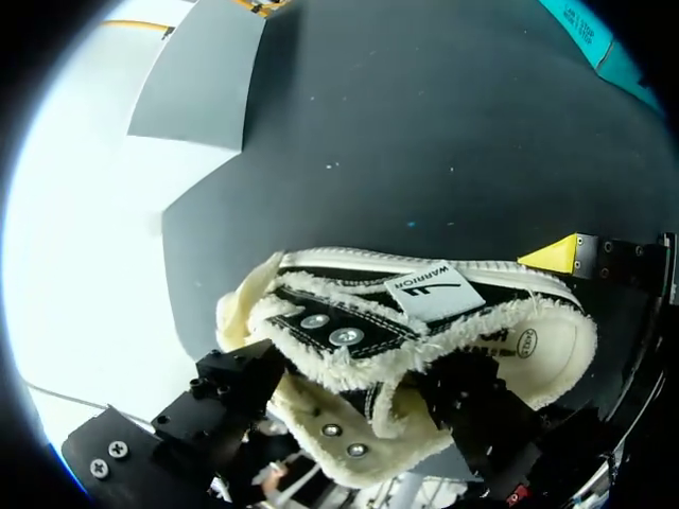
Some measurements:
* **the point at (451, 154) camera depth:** 4.7 in
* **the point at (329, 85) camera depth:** 6.1 in
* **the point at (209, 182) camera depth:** 10.3 in
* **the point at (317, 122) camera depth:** 6.5 in
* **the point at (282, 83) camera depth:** 7.1 in
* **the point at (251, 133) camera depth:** 8.2 in
